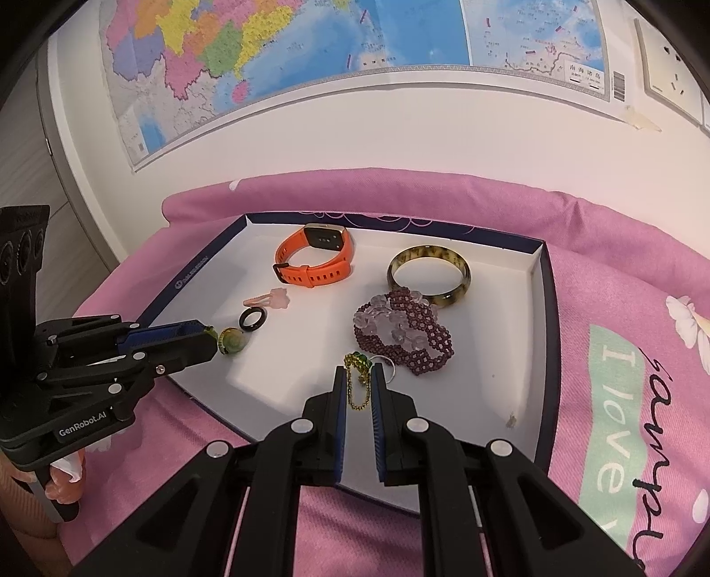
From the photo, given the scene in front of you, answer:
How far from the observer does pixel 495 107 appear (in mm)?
170

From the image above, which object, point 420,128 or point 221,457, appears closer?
point 221,457

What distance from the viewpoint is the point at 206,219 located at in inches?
16.29

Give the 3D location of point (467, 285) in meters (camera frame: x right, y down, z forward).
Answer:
(0.076, -0.015, 0.174)

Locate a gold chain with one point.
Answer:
(357, 386)

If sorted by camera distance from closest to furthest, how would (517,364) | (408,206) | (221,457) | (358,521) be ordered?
(221,457) < (358,521) < (517,364) < (408,206)

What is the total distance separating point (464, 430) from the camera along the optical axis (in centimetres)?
12.1

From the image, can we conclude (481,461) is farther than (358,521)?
No

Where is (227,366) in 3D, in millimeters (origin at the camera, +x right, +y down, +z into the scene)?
(-91, 42, 174)

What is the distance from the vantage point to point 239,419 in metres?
0.145

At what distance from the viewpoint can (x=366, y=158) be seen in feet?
0.875

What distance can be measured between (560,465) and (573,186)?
0.782ft

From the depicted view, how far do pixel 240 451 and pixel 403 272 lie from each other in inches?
6.61

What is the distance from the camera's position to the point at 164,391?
16.6 cm

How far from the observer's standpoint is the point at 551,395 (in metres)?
0.098

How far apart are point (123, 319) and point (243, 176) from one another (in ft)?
0.879

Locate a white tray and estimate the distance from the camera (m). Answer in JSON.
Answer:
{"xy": [539, 284], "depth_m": 0.157}

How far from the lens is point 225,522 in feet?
0.159

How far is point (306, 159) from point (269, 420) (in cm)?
29.3
